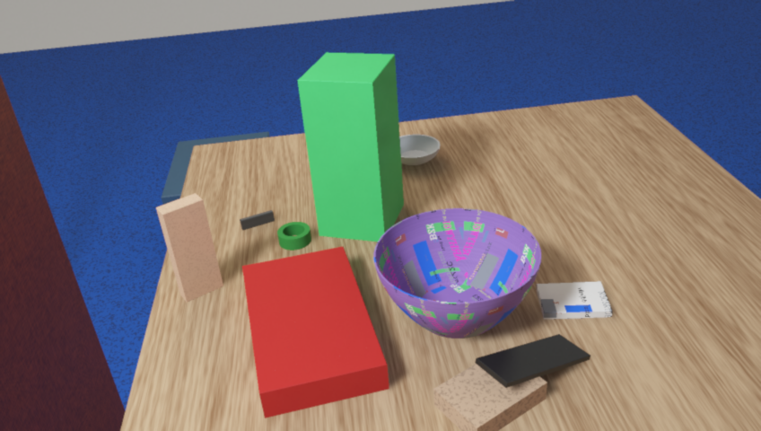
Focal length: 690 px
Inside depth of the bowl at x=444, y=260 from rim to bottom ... 9 centimeters
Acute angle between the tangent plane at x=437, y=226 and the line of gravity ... 18 degrees
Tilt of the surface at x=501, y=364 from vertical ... 73 degrees
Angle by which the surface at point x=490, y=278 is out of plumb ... 37 degrees
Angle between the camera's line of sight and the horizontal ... 31 degrees
